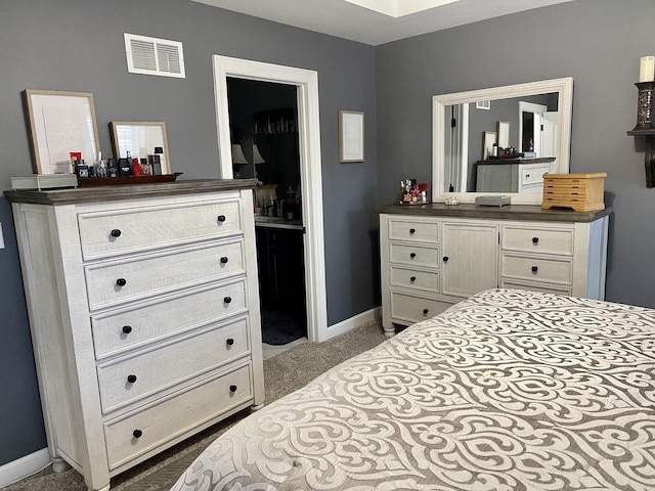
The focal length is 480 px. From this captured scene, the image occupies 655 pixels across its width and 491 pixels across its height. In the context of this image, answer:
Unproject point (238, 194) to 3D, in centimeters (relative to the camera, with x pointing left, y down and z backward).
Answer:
(46, -26, -249)

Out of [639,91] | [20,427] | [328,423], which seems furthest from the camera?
[639,91]

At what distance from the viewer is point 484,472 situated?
3.18 ft

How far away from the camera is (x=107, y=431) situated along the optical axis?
81.4 inches

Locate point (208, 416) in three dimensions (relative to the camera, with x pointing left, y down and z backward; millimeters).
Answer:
(616, 886, -2461)

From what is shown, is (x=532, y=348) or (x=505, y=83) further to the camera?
(x=505, y=83)

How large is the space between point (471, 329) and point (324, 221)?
86.7 inches

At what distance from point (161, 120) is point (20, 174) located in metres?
0.78

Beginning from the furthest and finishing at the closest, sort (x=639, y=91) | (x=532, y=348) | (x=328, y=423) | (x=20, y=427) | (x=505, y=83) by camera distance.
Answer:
(x=505, y=83)
(x=639, y=91)
(x=20, y=427)
(x=532, y=348)
(x=328, y=423)

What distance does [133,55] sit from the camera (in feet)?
8.34

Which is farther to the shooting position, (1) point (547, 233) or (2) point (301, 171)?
(2) point (301, 171)

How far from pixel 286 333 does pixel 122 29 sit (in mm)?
2551

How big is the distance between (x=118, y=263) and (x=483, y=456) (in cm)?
164

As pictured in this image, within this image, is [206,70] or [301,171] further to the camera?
[301,171]

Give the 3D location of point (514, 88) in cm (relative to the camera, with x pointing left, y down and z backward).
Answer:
(-132, -111, -337)

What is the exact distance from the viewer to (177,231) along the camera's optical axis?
2.23m

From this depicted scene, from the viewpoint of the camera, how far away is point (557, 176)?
2.99m

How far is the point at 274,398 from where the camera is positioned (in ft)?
9.71

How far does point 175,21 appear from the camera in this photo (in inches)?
107

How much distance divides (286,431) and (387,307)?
2.80m

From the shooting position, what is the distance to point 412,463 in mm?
1003

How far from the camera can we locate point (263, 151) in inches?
197

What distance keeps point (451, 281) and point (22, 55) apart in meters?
2.87
